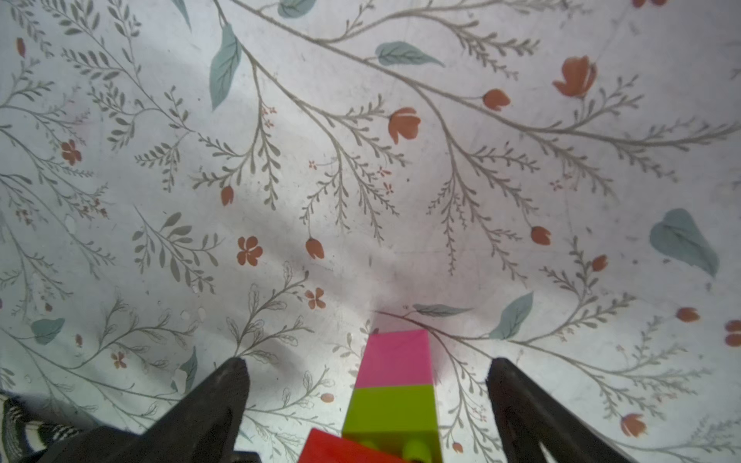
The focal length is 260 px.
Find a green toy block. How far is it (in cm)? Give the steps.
Location: (392, 418)
Edges: (342, 428), (436, 423)
Span in the image = √((436 − 342)² + (428 − 423)²) = 94 px
Actual span ≈ 3.1 cm
Distance = focal length × actual span ÷ span in the image = 260 × 3.1 ÷ 94 = 8.6 cm
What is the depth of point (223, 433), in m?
0.082
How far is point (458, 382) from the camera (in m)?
0.137
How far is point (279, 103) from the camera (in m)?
0.134
